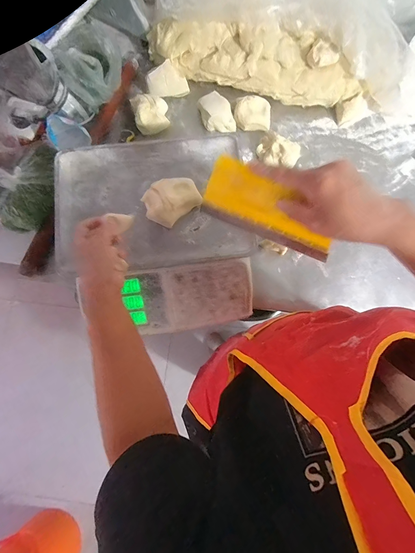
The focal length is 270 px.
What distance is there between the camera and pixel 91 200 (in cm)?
48.5

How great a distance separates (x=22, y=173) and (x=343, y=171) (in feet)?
1.859

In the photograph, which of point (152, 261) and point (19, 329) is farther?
point (19, 329)

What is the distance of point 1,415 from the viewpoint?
1166 mm

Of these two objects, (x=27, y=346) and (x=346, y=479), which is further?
(x=27, y=346)

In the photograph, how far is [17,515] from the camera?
1.077 meters

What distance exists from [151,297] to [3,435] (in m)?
1.197

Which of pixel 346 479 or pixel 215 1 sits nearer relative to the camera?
pixel 346 479

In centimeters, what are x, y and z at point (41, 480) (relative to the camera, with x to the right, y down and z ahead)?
(-68.4, 84.1, 111.6)

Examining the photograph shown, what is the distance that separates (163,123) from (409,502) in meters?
0.691

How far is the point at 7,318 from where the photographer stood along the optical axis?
123.2 centimetres

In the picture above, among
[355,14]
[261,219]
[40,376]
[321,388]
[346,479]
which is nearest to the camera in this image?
[346,479]

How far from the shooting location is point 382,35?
21.19 inches

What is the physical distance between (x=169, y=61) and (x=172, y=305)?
543mm

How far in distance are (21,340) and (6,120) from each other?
0.981 m

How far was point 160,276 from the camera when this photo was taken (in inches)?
19.10

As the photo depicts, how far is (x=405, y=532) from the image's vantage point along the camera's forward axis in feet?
0.412

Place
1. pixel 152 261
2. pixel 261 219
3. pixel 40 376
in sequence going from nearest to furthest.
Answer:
pixel 261 219
pixel 152 261
pixel 40 376

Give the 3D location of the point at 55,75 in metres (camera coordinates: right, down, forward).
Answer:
(-0.293, -0.388, 0.524)

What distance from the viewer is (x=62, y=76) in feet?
1.809

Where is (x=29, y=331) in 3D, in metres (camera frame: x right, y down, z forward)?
(-0.809, 0.252, 1.236)

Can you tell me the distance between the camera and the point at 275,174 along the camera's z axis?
0.291 metres

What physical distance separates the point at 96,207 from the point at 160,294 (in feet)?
0.633
